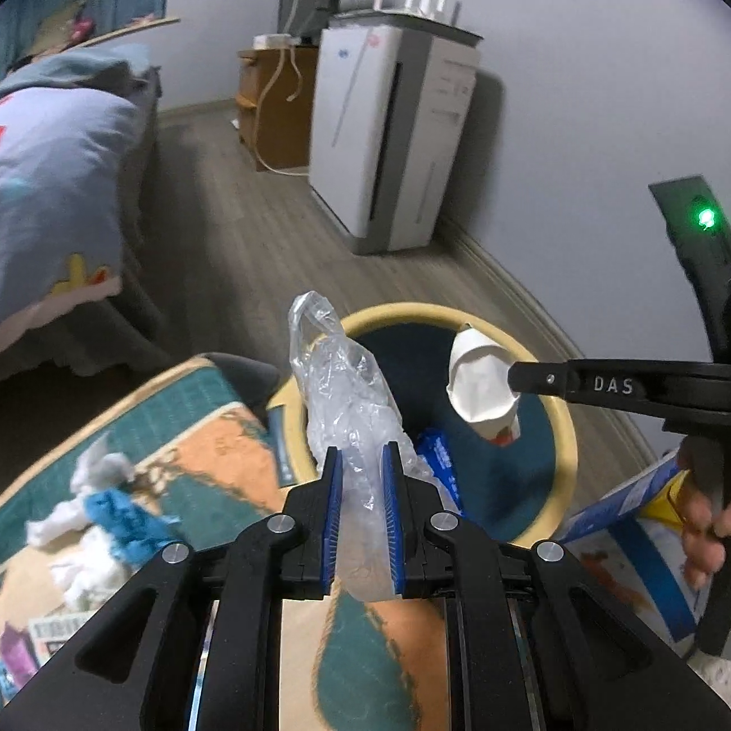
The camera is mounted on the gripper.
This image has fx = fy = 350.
1. One statement says the cup is right of the image centre; another says it is left. Which should be accepted, the first or the second?
(A) the second
(B) the first
(B)
2. To push the cup aside, should the gripper travel along the left or right part of the frame?
(A) right
(B) left
(A)
